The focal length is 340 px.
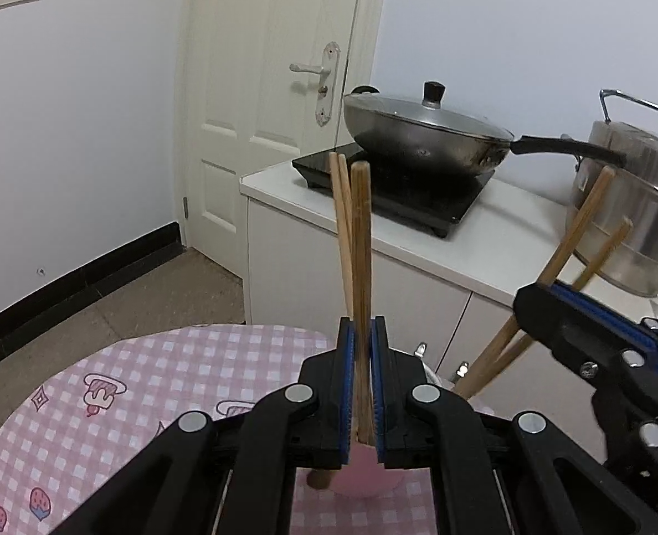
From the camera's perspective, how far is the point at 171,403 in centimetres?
28.4

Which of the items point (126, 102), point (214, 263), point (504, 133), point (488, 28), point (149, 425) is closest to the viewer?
point (149, 425)

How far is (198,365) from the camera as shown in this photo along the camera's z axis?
32.6 cm

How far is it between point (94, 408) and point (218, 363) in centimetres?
14.5

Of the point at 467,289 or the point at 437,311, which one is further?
the point at 437,311

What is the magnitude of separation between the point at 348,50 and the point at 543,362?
87.9 centimetres

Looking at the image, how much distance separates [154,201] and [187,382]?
1.482 meters

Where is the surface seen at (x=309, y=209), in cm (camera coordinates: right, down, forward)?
(-2.8, -8.4, 49.3)

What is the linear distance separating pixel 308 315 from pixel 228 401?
296 millimetres

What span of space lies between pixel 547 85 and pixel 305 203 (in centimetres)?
61.6

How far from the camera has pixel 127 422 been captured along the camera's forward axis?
0.254 m

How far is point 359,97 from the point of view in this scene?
583 mm

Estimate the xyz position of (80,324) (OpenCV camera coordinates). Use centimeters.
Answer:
(-107.1, 26.2, 116.9)

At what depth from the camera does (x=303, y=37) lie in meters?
0.867

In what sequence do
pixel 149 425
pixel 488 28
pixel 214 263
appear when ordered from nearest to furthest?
pixel 149 425, pixel 488 28, pixel 214 263

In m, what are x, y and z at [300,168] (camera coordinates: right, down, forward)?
(-0.046, -0.154, 0.521)

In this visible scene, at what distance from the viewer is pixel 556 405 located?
383 mm

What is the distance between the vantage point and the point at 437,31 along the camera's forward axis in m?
0.661

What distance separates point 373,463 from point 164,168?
1.651 metres

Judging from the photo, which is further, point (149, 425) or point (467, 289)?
point (467, 289)

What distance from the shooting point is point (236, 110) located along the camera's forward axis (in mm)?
1148

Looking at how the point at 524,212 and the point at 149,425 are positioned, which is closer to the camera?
the point at 149,425

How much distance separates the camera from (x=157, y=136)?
4.483 feet
